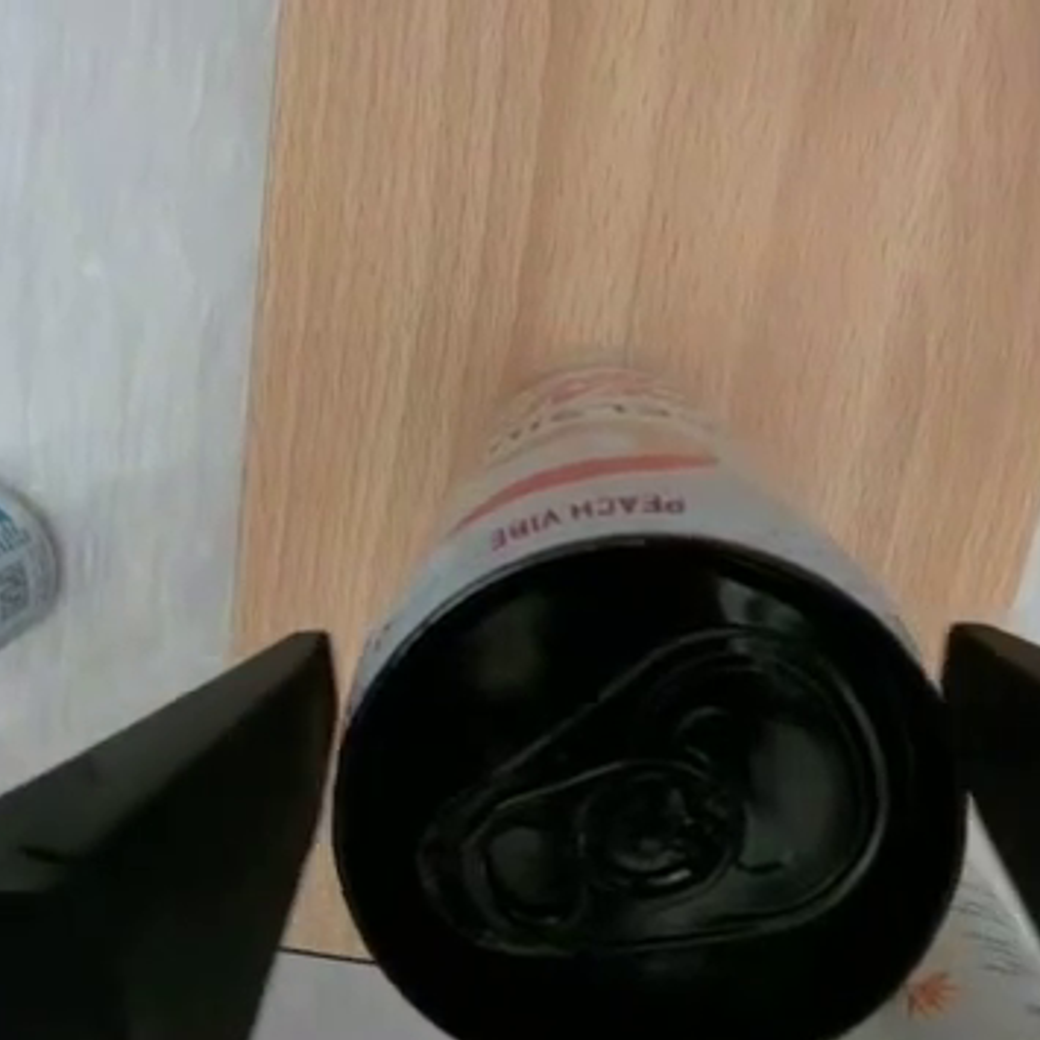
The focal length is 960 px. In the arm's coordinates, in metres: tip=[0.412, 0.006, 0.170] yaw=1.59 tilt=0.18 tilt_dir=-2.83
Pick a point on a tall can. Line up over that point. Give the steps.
Tall can: at (651, 801)
Where the gripper would land: (646, 687)
Gap right in the image ≈ -0.001 m
Gap up in the image ≈ 0.000 m
Image right, in the arm's axes = (cos(yaw), sin(yaw)) = (cos(1.59), sin(1.59)) = (-0.019, 1.000)
Image up, in the arm's axes = (-sin(yaw), cos(yaw)) = (-1.000, -0.019)
Move = gap right · image right + gap up · image up = -0.001 · (-0.019, 1.000) + 0.000 · (-1.000, -0.019) = (0.000, -0.001) m
Target = tip + move = (0.412, 0.006) + (0.000, -0.001) = (0.412, 0.005) m
Distance to move = √(0.000² + (-0.001)²) = 0.001 m
Lined up before the move (within 0.02 m)? 0.001 < 0.02, so yes
